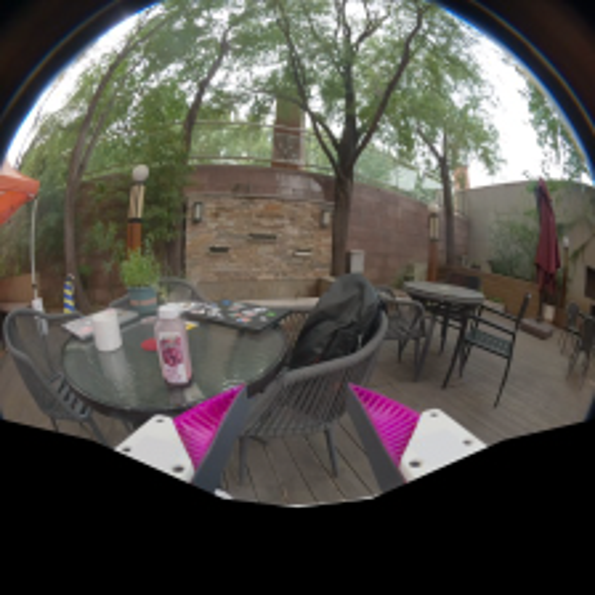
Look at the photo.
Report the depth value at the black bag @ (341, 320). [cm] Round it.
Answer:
About 73 cm
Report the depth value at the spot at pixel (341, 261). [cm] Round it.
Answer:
About 397 cm
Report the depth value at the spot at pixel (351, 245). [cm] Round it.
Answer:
About 394 cm
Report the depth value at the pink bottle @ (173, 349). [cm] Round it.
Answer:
About 38 cm
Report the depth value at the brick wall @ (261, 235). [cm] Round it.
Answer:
About 340 cm
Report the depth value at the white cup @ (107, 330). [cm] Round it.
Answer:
About 45 cm
